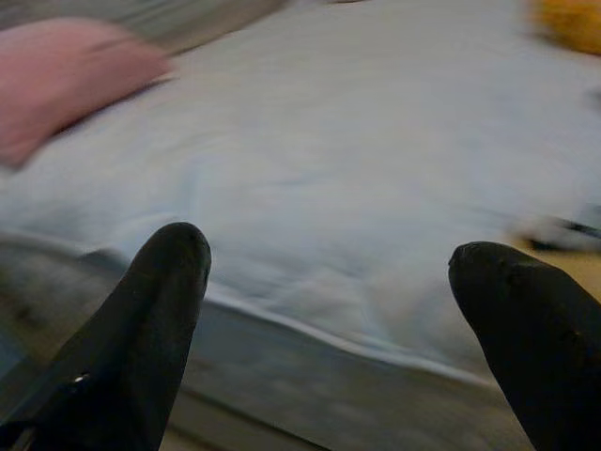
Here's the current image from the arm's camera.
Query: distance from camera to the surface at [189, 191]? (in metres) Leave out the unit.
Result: 0.396
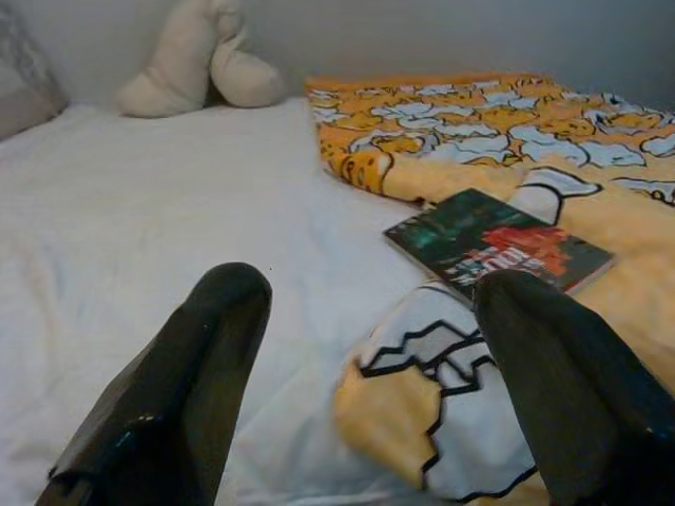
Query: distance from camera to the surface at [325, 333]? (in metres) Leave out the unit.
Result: 0.398
